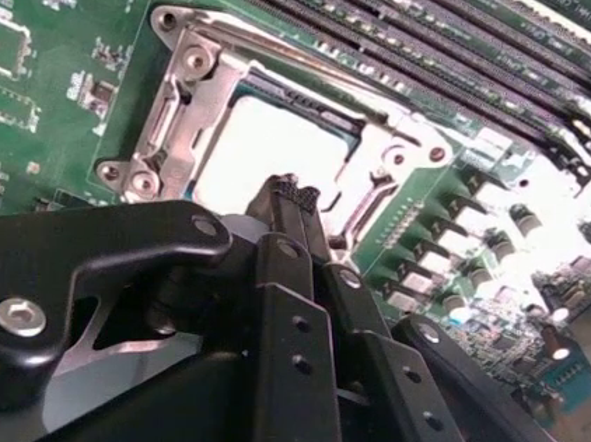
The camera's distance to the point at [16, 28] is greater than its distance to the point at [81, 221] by 2.7 in.
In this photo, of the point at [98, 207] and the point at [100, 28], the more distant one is the point at [100, 28].
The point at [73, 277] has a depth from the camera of 3.2 in.
